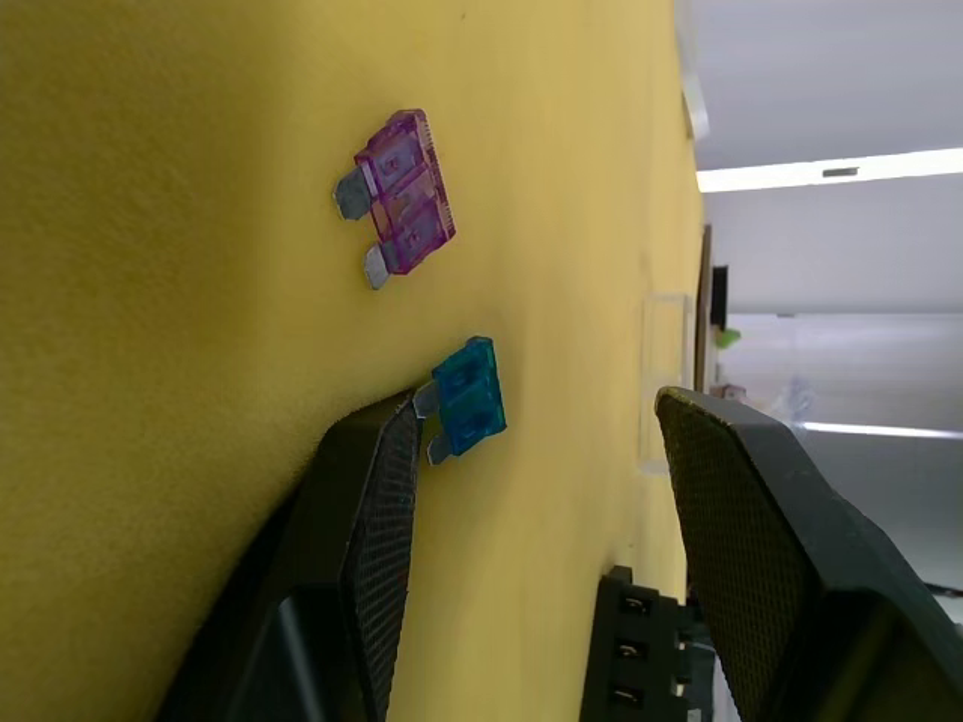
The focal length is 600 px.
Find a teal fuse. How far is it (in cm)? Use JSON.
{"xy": [462, 391], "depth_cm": 10.2}
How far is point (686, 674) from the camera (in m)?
0.214
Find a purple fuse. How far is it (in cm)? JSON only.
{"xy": [396, 184], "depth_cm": 8.2}
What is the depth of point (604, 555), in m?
0.244
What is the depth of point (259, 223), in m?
0.065
